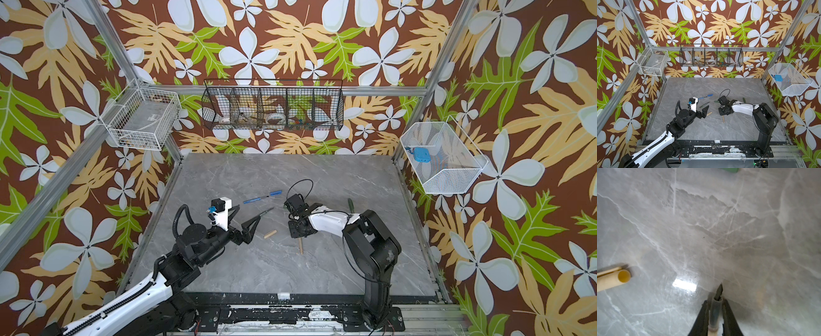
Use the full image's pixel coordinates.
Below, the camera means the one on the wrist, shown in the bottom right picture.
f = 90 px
Operator: Along the viewing direction, how far away is the slim tan stick pen @ [715, 307]? (Unit: cm)
Robot: It's roughly 9.3 cm from the lens.
Operator: How far from the camera would you say pixel [663, 320] is? (Unit: cm)
Robot: Around 10.9 cm.
Operator: Guess how far pixel [787, 324] is from the lens. (Unit: cm)
Robot: It's 9.1 cm away.
Operator: What's the spatial distance between the slim tan stick pen @ [715, 307] and pixel [714, 325]? (Unit: cm)
Robot: Roughly 1.8 cm in a straight line.
Operator: Please tell me the depth of pixel [687, 238] as seen from the camera. (Unit: cm)
Robot: The depth is 9.2 cm.
